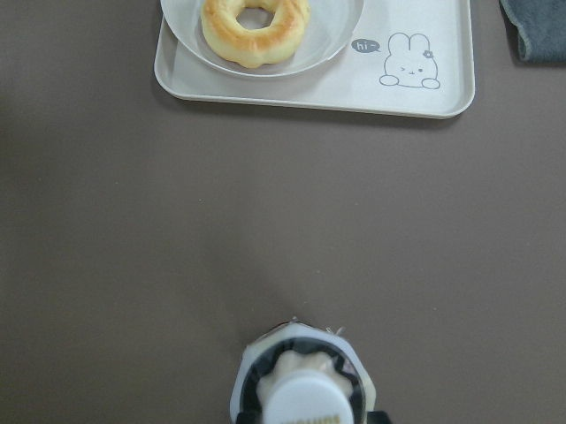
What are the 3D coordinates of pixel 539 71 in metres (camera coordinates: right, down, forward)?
(0.257, -0.145, 0.412)

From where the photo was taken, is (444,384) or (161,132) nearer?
(444,384)

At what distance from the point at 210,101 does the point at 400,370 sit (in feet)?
0.962

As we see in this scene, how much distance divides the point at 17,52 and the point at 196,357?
345 millimetres

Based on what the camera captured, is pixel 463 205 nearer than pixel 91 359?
No

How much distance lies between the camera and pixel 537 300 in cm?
35.2

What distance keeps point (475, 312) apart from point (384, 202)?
120 millimetres

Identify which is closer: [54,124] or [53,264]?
[53,264]

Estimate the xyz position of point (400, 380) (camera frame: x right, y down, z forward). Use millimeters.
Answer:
(94, 134, 332)

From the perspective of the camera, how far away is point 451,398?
0.330m

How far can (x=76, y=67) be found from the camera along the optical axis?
1.318ft

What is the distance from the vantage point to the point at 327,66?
406 millimetres

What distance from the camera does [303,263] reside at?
0.356 metres

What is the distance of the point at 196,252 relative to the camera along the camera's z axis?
356mm

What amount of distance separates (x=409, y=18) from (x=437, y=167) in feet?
0.542

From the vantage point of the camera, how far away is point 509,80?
408 mm

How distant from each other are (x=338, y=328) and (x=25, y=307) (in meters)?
0.261

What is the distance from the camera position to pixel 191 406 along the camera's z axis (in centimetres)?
32.4

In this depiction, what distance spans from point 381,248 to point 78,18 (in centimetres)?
37.7

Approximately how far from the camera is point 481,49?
1.370 ft

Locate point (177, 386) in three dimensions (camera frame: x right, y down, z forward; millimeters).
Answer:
(-85, 137, 328)
